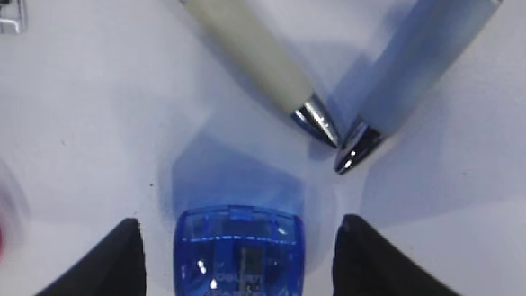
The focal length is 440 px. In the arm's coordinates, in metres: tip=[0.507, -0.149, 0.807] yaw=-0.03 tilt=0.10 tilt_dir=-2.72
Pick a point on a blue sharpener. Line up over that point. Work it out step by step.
Blue sharpener: at (236, 275)
Spot straight below the gripper: (235, 229)
Error right in the image ≈ 0.000 m
Error up in the image ≈ -0.011 m
Image right, in the arm's axes = (cos(yaw), sin(yaw)) = (cos(-0.03), sin(-0.03)) = (1.000, -0.030)
Image up, in the arm's axes = (-sin(yaw), cos(yaw)) = (0.030, 1.000)
Move = error right × image right + error up × image up = 0.000 × (1.000, -0.030) + (-0.011) × (0.030, 1.000) = (0.000, -0.011) m
Goal = tip + move = (0.507, -0.149) + (0.000, -0.011) = (0.507, -0.160) m
Length of the move = √(0.000² + (-0.011)²) = 0.011 m
Lined up already (within 0.02 m)? 0.011 < 0.02, so yes
